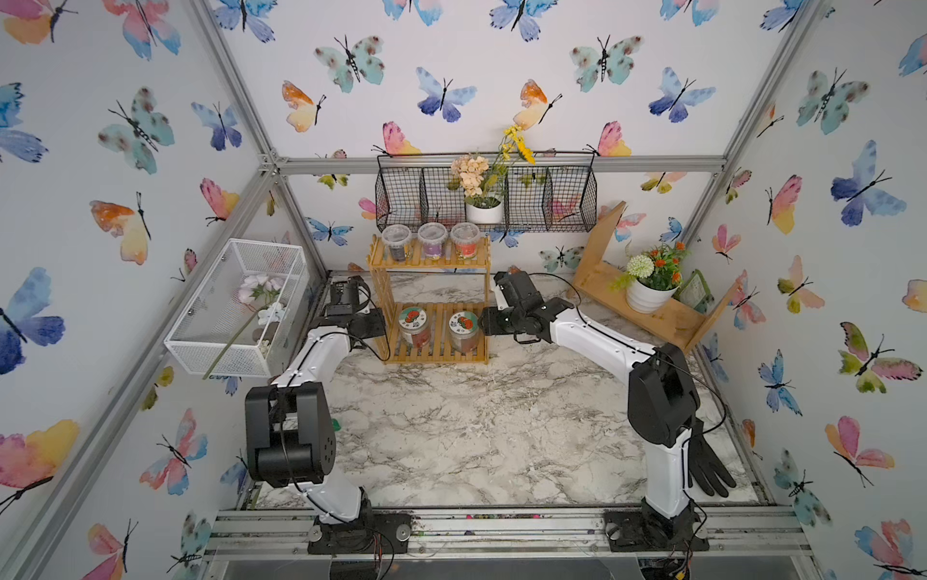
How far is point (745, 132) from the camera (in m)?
0.878
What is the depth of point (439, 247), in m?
0.852
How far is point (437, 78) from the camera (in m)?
0.825
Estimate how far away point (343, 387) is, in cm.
96.9
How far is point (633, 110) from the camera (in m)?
0.884
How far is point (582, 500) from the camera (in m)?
0.800
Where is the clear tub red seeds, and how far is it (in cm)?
(463, 234), 84.7 cm
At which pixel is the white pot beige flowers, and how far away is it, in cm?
(484, 183), 87.9 cm
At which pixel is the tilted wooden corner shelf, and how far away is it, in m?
(680, 325), 1.005 m
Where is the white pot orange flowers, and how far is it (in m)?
(651, 281), 0.984 m
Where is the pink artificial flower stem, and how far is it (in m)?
(257, 291), 0.755 m
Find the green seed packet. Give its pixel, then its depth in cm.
(696, 293), 111.9 cm
